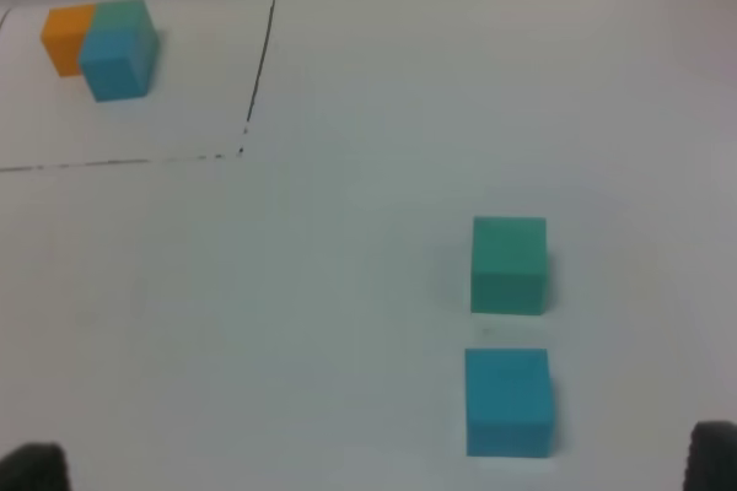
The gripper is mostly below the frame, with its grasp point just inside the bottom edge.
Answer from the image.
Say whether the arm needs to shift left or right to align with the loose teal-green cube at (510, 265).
Right.
